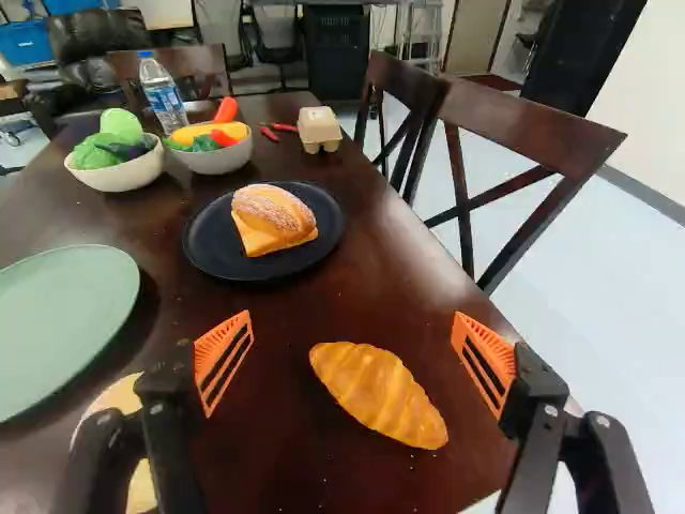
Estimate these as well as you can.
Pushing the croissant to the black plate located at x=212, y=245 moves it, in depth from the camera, farther
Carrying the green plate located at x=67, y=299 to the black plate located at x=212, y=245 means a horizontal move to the right in the frame.
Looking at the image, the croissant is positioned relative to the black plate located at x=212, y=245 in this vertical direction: down.
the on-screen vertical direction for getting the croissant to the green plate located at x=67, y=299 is up
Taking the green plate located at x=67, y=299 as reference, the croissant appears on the right side in the photo.
